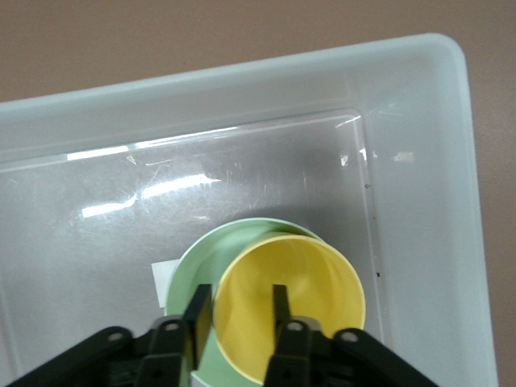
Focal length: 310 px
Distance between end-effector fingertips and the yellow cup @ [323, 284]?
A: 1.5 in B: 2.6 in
B

